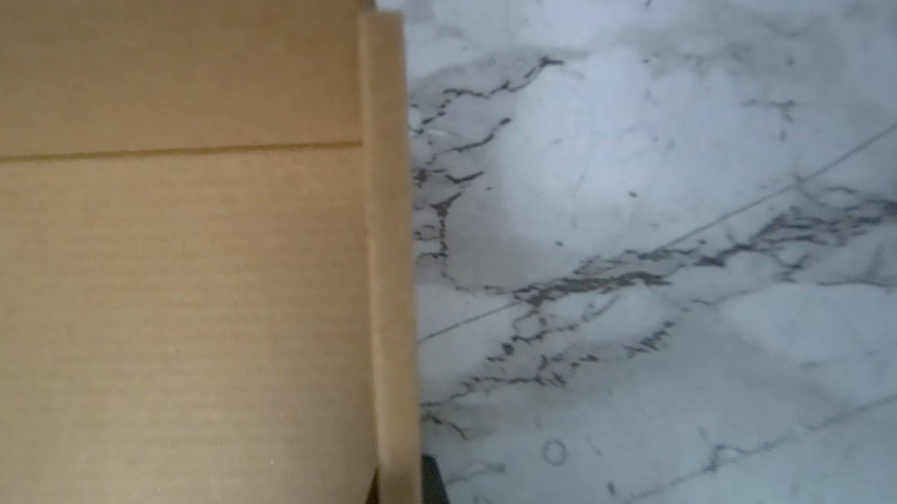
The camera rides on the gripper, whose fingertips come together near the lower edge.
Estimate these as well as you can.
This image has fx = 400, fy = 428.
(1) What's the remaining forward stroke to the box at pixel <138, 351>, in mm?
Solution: Around 16 millimeters to go.
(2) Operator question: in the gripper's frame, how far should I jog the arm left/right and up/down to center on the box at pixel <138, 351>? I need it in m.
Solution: Move 0.066 meters to the left and 0.023 meters up.
